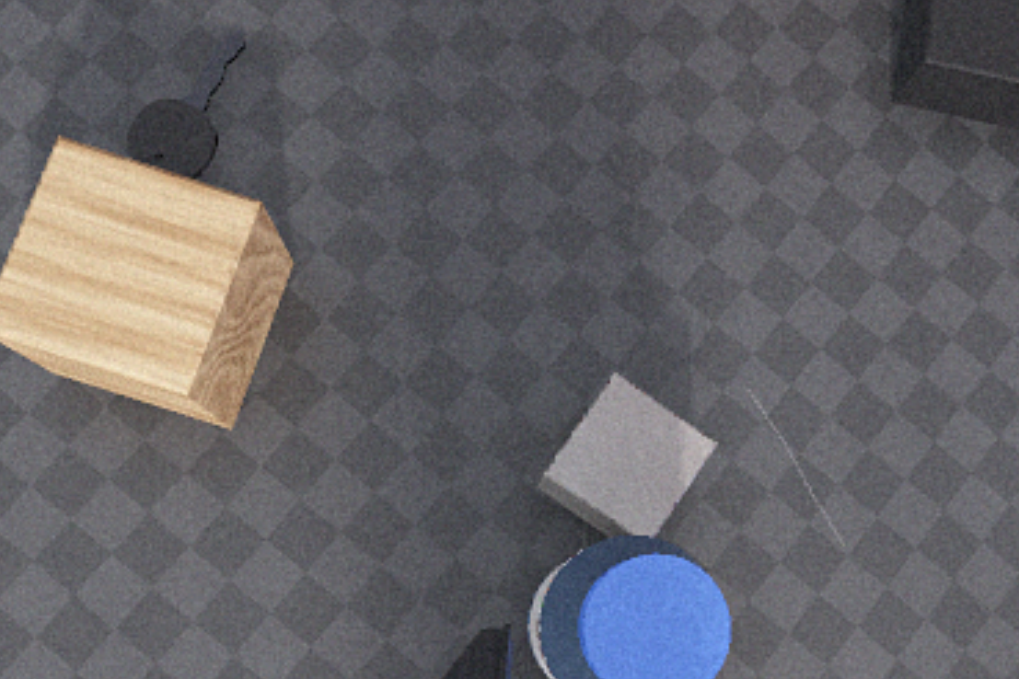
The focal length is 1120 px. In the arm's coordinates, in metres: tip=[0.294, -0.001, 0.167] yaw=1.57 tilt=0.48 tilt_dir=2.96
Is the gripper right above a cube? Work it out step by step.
Cube: pixel (142, 282)
Spot straight below the gripper: (665, 627)
Offset right in the image ≈ -0.122 m
Offset up in the image ≈ 0.091 m
Image right, in the arm's axes = (cos(yaw), sin(yaw)) = (cos(1.57), sin(1.57)) = (0.001, 1.000)
Image up, in the arm's axes = (-sin(yaw), cos(yaw)) = (-1.000, 0.001)
Move = offset right × image right + offset up × image up = -0.122 × (0.001, 1.000) + 0.091 × (-1.000, 0.001) = (-0.091, -0.122) m
New position = tip + move = (0.294, -0.001) + (-0.091, -0.122) = (0.203, -0.123) m
Length of the move = √((-0.091)² + (-0.122)²) = 0.152 m
Lined up (within 0.02 m)? 0.152 ≥ 0.02, so no
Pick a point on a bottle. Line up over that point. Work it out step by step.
Bottle: pixel (631, 627)
Spot straight below the gripper: (665, 627)
Offset right in the image ≈ -0.007 m
Offset up in the image ≈ 0.001 m
Image right, in the arm's axes = (cos(yaw), sin(yaw)) = (cos(1.57), sin(1.57)) = (0.001, 1.000)
Image up, in the arm's axes = (-sin(yaw), cos(yaw)) = (-1.000, 0.001)
Move = offset right × image right + offset up × image up = -0.007 × (0.001, 1.000) + 0.001 × (-1.000, 0.001) = (-0.001, -0.007) m
New position = tip + move = (0.294, -0.001) + (-0.001, -0.007) = (0.293, -0.008) m
Length of the move = √((-0.001)² + (-0.007)²) = 0.007 m
Lined up before moving (within 0.02 m)? 0.007 < 0.02, so yes
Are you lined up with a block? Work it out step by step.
Block: pixel (625, 462)
Spot straight below the gripper: (665, 627)
Offset right in the image ≈ 0.004 m
Offset up in the image ≈ 0.045 m
Image right, in the arm's axes = (cos(yaw), sin(yaw)) = (cos(1.57), sin(1.57)) = (0.001, 1.000)
Image up, in the arm's axes = (-sin(yaw), cos(yaw)) = (-1.000, 0.001)
Move = offset right × image right + offset up × image up = 0.004 × (0.001, 1.000) + 0.045 × (-1.000, 0.001) = (-0.045, 0.004) m
New position = tip + move = (0.294, -0.001) + (-0.045, 0.004) = (0.249, 0.003) m
Length of the move = √((-0.045)² + 0.004²) = 0.045 m
Lined up (within 0.02 m)? 0.045 ≥ 0.02, so no
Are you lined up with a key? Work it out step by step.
Key: pixel (183, 120)
Spot straight below the gripper: (665, 627)
Offset right in the image ≈ -0.127 m
Offset up in the image ≈ 0.160 m
Image right, in the arm's axes = (cos(yaw), sin(yaw)) = (cos(1.57), sin(1.57)) = (0.001, 1.000)
Image up, in the arm's axes = (-sin(yaw), cos(yaw)) = (-1.000, 0.001)
Move = offset right × image right + offset up × image up = -0.127 × (0.001, 1.000) + 0.160 × (-1.000, 0.001) = (-0.160, -0.127) m
New position = tip + move = (0.294, -0.001) + (-0.160, -0.127) = (0.134, -0.128) m
Length of the move = √((-0.160)² + (-0.127)²) = 0.204 m
Lined up (within 0.02 m)? 0.204 ≥ 0.02, so no
